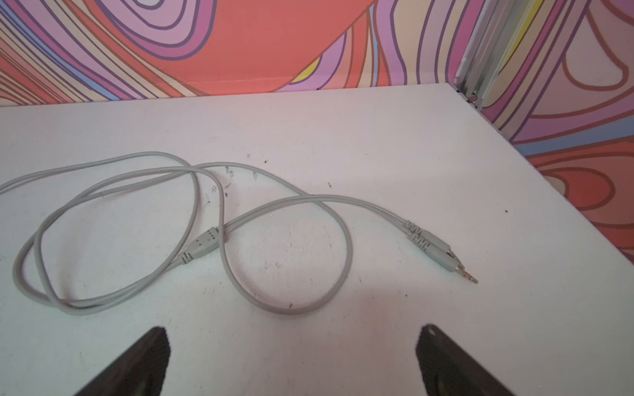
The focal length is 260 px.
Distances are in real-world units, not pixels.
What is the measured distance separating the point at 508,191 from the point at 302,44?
0.300 meters

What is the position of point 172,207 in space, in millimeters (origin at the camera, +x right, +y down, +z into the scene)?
(-130, 8, 223)

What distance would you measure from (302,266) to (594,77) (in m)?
0.340

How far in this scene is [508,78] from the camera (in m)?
0.382

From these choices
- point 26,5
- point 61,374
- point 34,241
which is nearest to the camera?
point 61,374

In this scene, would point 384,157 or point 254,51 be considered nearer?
point 384,157

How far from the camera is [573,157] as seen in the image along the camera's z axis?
0.311 metres

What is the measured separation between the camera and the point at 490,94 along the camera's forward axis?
417 mm

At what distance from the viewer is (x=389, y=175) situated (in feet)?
0.859

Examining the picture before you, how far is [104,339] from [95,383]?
0.403 ft

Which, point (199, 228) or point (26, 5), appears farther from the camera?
point (26, 5)

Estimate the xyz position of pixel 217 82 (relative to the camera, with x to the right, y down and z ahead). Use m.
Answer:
(-0.154, -0.166, 0.382)

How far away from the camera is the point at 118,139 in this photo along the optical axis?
0.283 meters

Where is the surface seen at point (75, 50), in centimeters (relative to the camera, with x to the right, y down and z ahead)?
(-33.4, -19.2, 32.6)

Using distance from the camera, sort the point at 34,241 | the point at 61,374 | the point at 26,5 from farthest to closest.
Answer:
1. the point at 26,5
2. the point at 34,241
3. the point at 61,374

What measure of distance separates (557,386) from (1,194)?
447 mm

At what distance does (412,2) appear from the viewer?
354mm

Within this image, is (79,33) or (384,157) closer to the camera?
(384,157)

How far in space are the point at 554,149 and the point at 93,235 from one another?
1.590 feet

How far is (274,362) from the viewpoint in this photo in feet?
0.501

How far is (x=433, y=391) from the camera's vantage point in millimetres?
93

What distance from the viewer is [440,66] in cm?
41.7

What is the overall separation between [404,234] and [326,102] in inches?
8.05
